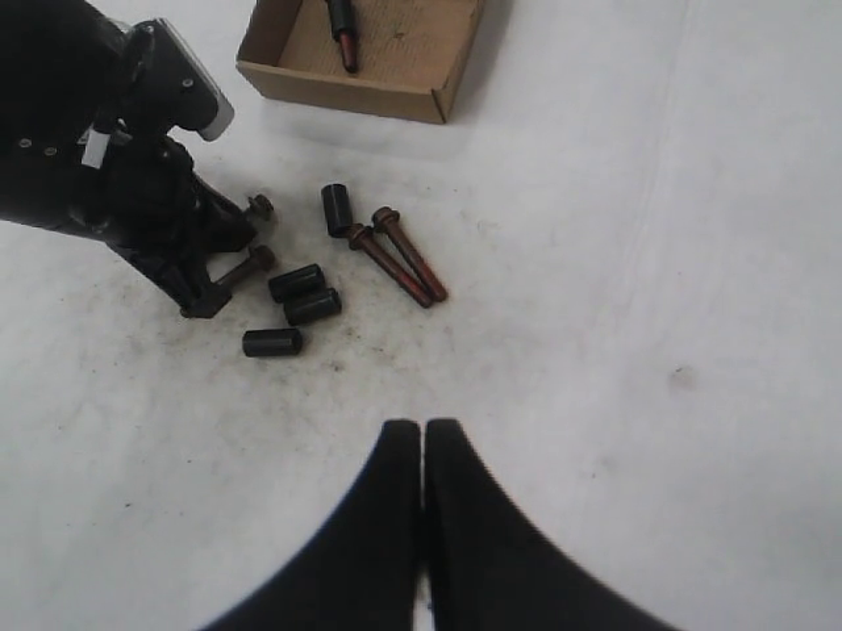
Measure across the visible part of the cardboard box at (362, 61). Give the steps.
Physical span ≈ 16.2 cm
Opposite edges: (237, 61), (466, 61)
Span in the image = 466 − 237 = 229 px
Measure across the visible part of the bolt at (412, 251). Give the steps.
Physical span ≈ 7.2 cm
Opposite edges: (377, 211), (447, 291)
Span in the image = √((447 − 377)² + (291 − 211)²) = 106 px
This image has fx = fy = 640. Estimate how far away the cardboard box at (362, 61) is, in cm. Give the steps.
Depth = focal length × physical span ÷ span in the image = 640 × 16.2 ÷ 229 = 45.3 cm
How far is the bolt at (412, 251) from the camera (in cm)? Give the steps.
Depth = focal length × physical span ÷ span in the image = 640 × 7.2 ÷ 106 = 43.5 cm
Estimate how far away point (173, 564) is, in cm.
39.6
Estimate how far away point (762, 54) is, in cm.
41.7
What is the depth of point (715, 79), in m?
0.419
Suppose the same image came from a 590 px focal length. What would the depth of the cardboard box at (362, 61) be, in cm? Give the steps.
Depth = focal length × physical span ÷ span in the image = 590 × 16.2 ÷ 229 = 41.7 cm
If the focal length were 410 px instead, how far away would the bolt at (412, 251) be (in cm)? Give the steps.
Depth = focal length × physical span ÷ span in the image = 410 × 7.2 ÷ 106 = 27.8 cm
